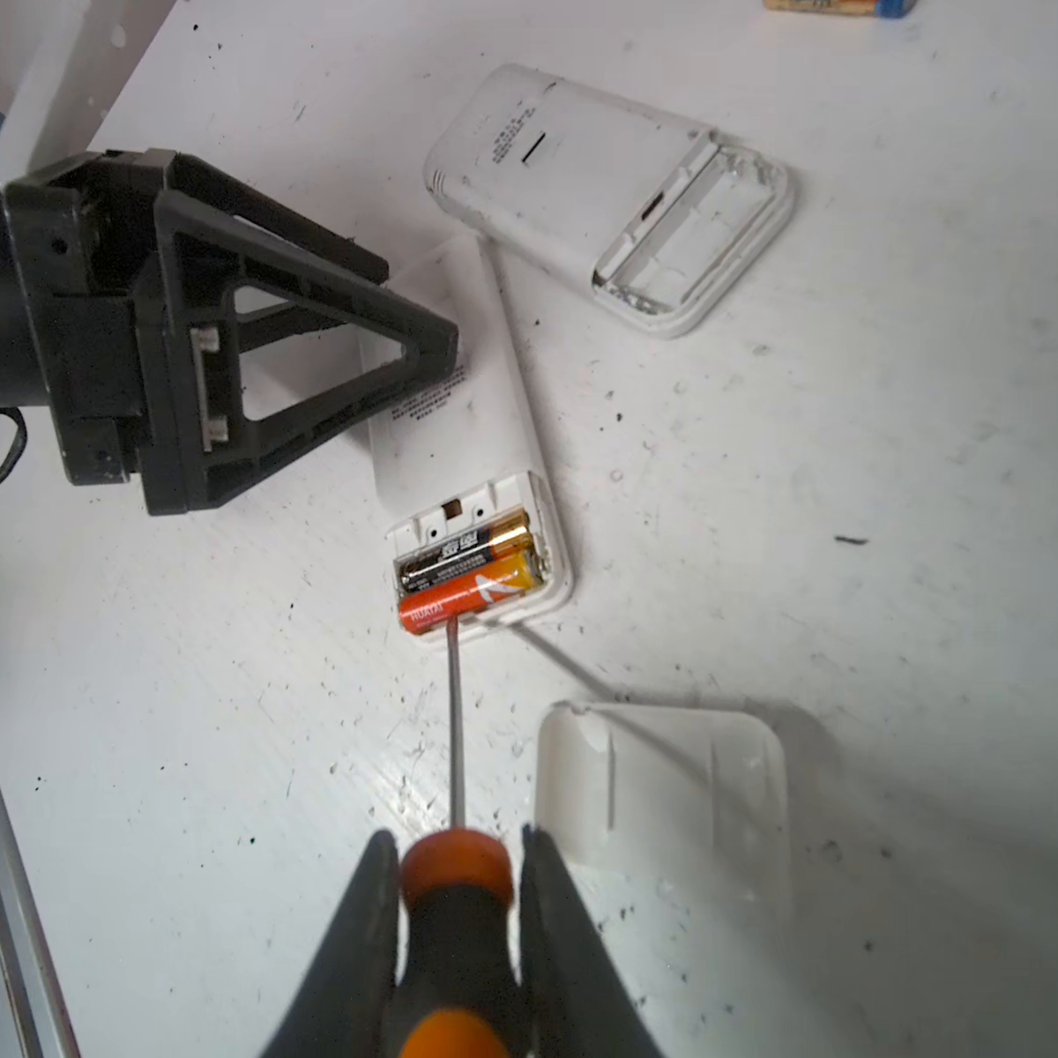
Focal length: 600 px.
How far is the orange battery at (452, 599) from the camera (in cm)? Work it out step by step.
Real span ≈ 4.2 cm
Edges: (401, 621), (535, 566)
Span in the image = √((535 − 401)² + (621 − 566)²) = 145 px
Distance from the camera = focal length × real span / span in the image = 600 × 4.2 / 145 = 17.4 cm
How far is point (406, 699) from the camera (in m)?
0.180
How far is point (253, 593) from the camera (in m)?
0.228
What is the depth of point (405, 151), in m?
0.265
